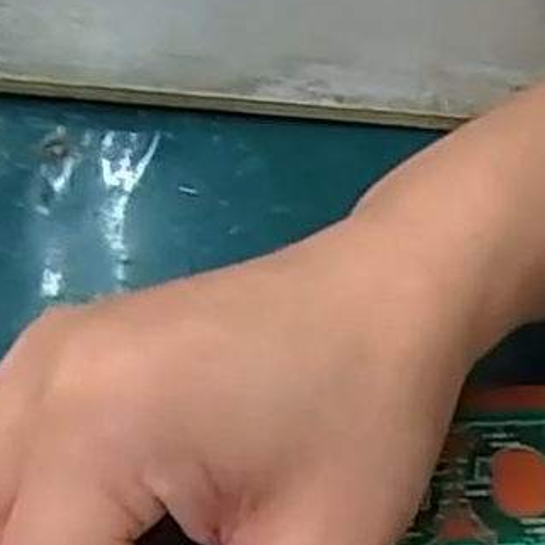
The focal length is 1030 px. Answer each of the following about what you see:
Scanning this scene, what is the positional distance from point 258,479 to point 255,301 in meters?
0.034

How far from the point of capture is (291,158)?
14.54 inches

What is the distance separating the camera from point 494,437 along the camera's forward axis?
10.36 inches

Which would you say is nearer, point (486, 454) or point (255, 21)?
point (486, 454)

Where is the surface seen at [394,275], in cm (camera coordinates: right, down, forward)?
(2.5, 0.1, 20.7)

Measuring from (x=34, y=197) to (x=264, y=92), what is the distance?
8.8cm

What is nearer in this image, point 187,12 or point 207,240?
point 207,240

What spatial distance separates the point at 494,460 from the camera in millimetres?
257

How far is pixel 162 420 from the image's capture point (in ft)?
0.580

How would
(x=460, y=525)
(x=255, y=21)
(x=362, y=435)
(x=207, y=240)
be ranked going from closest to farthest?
(x=362, y=435) < (x=460, y=525) < (x=207, y=240) < (x=255, y=21)

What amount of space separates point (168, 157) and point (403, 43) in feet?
0.321

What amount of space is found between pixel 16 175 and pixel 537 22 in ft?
0.662

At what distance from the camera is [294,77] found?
1.253ft

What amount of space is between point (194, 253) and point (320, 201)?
0.047 m

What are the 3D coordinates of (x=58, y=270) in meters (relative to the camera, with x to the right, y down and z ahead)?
(-0.067, 0.000, 0.339)

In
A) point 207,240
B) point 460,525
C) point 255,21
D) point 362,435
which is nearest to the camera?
point 362,435

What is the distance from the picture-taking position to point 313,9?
1.325ft

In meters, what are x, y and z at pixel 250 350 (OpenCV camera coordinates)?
(-0.004, 0.014, 0.185)

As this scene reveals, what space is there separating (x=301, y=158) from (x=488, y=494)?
0.158 m

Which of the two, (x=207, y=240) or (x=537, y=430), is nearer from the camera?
(x=537, y=430)

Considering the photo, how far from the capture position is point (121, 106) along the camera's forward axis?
1.292ft

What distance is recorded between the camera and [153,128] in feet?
1.278

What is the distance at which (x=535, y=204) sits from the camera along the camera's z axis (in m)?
0.225
